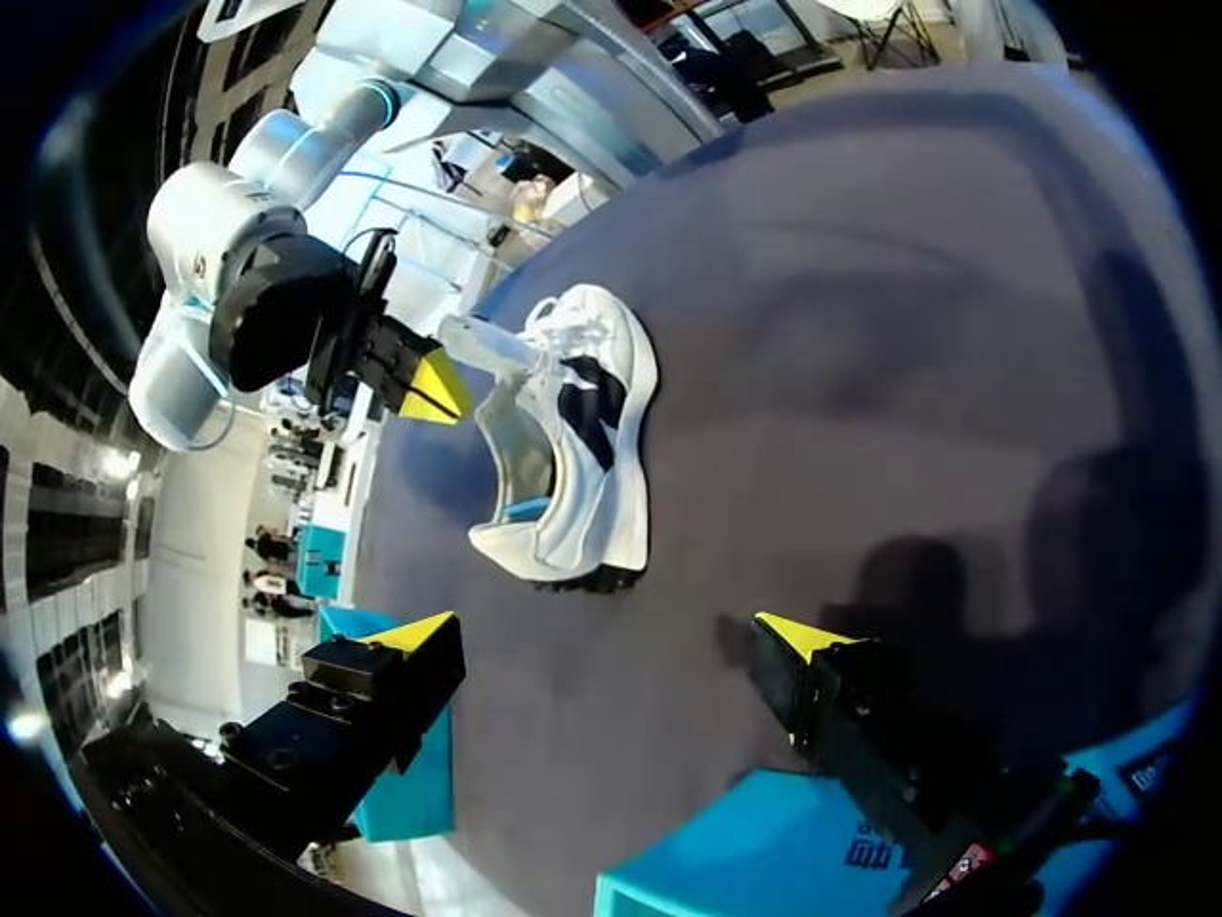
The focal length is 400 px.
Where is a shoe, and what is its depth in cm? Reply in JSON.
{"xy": [558, 421], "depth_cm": 27.1}
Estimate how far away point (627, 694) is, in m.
0.274
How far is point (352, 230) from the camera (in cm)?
159.7
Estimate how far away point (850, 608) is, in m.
0.189
